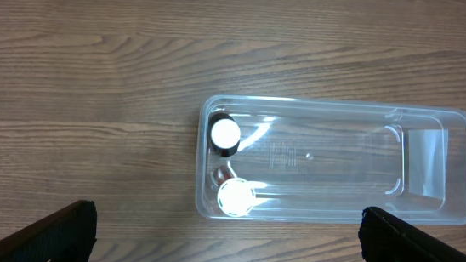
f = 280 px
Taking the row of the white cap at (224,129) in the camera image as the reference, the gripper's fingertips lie below it.
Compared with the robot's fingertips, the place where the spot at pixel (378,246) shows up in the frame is lower.
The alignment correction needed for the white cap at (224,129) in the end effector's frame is 0.3 cm to the left and 5.8 cm down.
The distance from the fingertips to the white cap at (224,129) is 18.0 cm.
